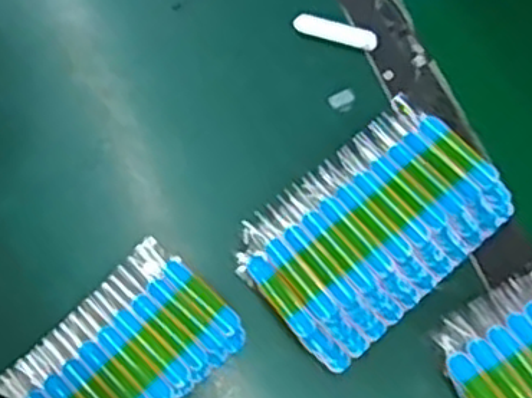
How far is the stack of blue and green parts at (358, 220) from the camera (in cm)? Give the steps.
Edge pixels: (276, 313), (463, 140)
True size ≈ 17.0 cm
Apparent size = sqrt((463 - 276)^2 + (313 - 140)^2) = 255 px
Focal length ≈ 880 px
Distance = focal length * true size / apparent size = 880 * 17.0 / 255 = 58.7 cm
